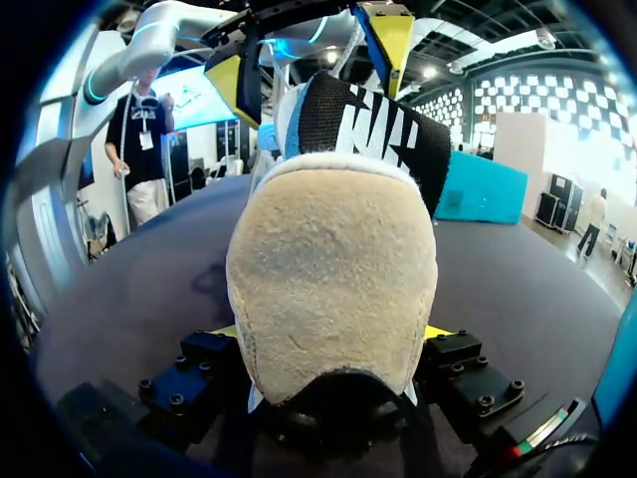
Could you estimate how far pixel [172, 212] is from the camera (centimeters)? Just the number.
39.8

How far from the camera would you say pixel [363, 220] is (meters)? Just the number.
0.054

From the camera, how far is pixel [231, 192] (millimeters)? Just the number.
544

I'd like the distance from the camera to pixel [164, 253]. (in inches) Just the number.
9.1

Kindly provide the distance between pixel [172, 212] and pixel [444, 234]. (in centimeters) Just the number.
58.4

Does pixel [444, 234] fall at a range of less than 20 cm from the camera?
Nope.

